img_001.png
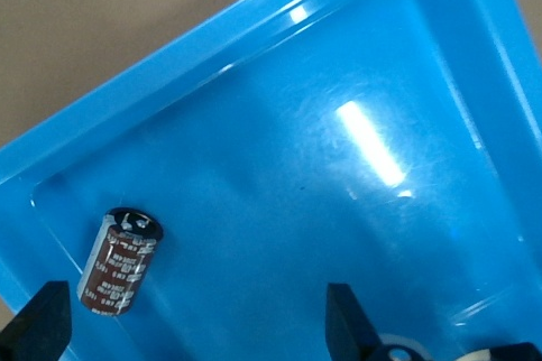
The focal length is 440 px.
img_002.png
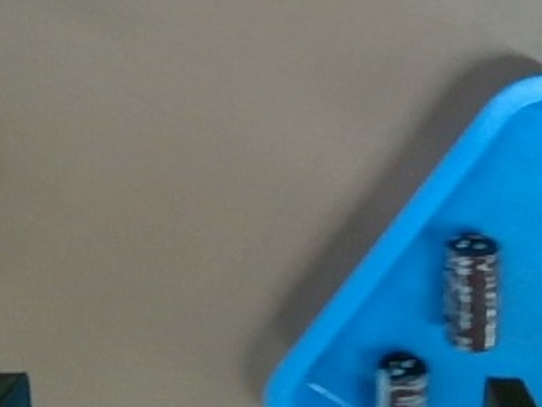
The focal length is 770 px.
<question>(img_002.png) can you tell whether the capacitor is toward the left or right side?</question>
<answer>right</answer>
